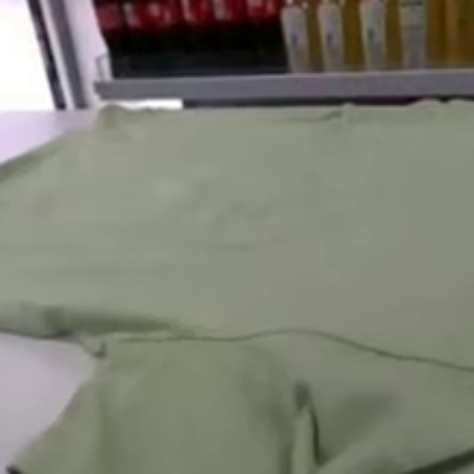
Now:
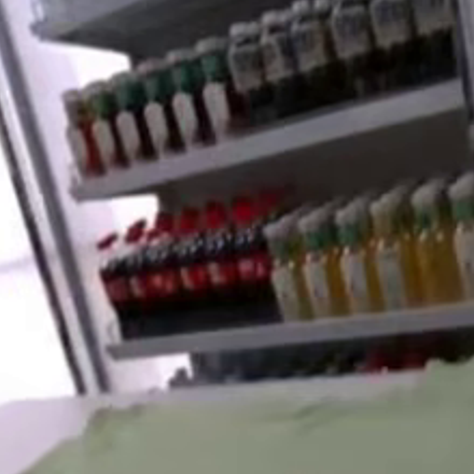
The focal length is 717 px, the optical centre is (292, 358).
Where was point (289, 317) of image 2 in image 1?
[297, 67]
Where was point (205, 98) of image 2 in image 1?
out of view
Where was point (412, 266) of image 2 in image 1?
[439, 18]
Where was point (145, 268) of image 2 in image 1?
out of view
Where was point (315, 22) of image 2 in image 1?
out of view
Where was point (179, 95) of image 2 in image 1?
out of view
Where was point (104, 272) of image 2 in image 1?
out of view
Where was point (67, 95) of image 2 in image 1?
out of view
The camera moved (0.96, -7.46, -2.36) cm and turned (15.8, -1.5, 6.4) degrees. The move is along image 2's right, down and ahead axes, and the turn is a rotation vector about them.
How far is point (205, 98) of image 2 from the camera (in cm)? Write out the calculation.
Same point in image 1: out of view, so can't triangulate
Estimated depth: about 135.2 cm
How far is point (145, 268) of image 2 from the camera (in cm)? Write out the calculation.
Same point in image 1: out of view, so can't triangulate
Estimated depth: about 151.5 cm
